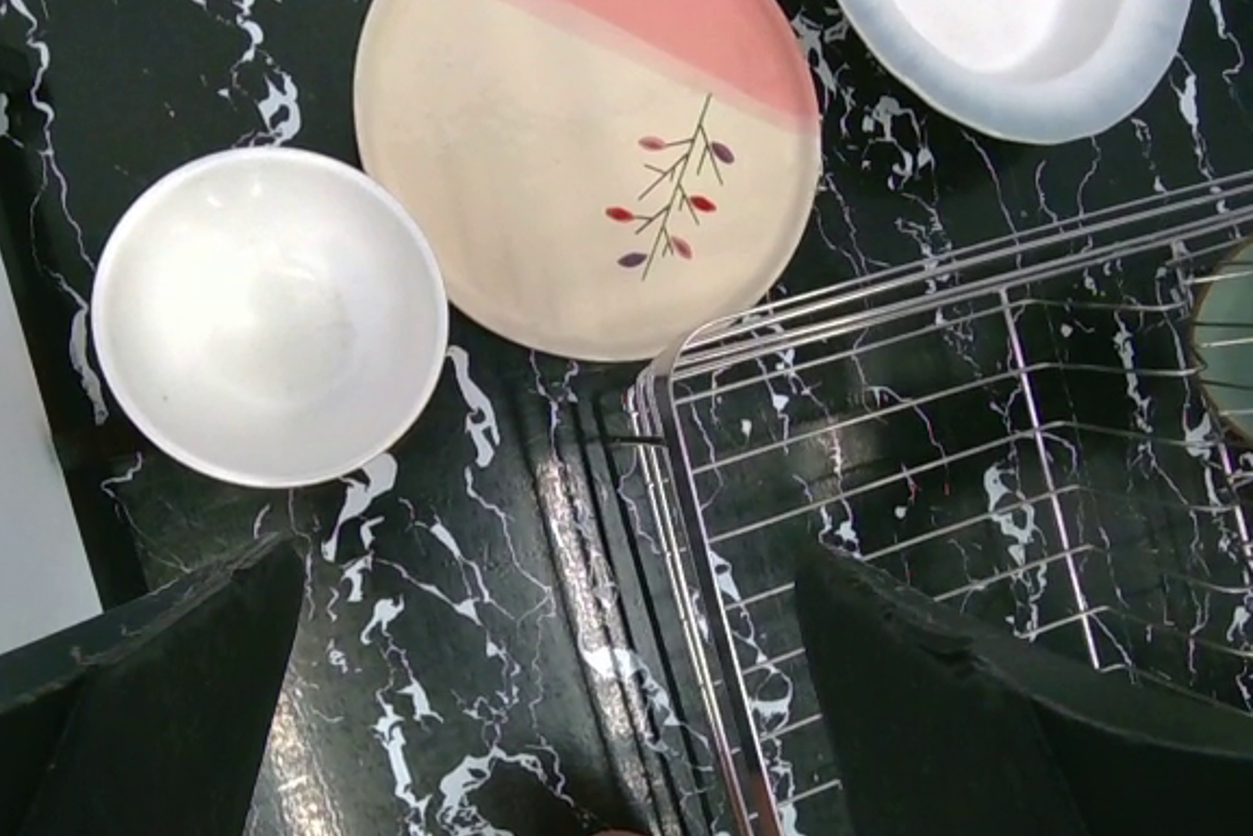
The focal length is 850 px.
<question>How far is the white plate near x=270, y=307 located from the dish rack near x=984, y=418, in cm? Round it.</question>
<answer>34</answer>
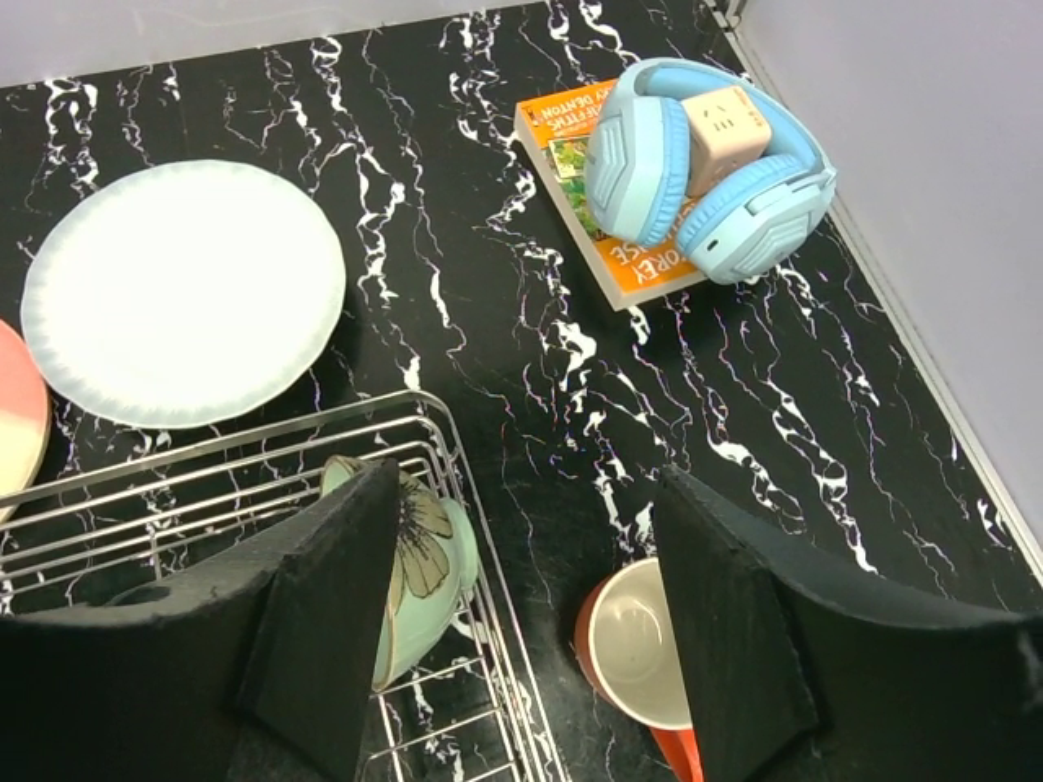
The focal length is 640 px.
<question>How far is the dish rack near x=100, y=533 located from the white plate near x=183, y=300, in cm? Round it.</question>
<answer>17</answer>
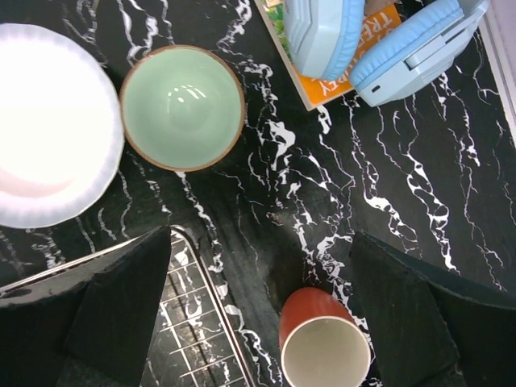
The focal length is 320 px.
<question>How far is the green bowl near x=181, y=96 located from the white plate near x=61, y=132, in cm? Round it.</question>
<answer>14</answer>
